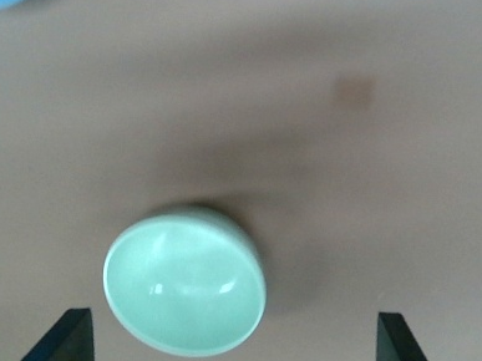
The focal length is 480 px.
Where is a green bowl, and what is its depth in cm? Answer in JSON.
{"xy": [183, 270], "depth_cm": 41.7}
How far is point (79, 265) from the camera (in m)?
0.46
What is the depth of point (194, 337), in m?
0.39
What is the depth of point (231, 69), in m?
0.38
